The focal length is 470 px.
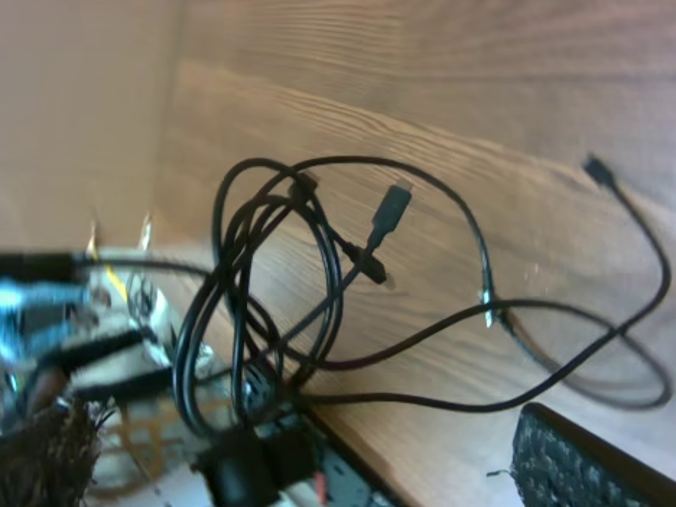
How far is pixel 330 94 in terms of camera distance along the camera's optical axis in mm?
557

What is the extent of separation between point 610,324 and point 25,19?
2.695 ft

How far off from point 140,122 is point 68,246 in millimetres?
261

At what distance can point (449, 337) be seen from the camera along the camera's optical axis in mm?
457

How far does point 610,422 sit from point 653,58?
0.267m

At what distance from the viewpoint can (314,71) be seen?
574 mm

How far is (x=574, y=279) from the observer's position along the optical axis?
1.248ft

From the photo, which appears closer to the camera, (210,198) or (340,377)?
(340,377)

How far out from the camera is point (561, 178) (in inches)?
15.11

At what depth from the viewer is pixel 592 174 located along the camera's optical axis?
14.50 inches

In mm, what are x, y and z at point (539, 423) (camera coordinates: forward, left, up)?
(87, -37, -31)

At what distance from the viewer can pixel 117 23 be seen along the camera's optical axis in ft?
2.424

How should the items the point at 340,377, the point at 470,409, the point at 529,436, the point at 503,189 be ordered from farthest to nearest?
the point at 340,377 → the point at 470,409 → the point at 503,189 → the point at 529,436

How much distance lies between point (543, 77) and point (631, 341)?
0.217 meters

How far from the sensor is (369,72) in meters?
0.516

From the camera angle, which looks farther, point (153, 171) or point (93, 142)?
point (153, 171)

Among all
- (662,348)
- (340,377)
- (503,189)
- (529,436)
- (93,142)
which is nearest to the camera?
(529,436)

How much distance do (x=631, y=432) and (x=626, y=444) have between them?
11 mm

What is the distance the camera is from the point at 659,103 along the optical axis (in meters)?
0.339

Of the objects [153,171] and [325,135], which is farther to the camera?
[153,171]

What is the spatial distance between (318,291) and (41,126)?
0.532m

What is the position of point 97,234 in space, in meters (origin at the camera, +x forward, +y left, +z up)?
(0.848, 0.448, 0.035)

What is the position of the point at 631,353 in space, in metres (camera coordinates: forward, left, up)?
(0.354, -0.215, -0.073)
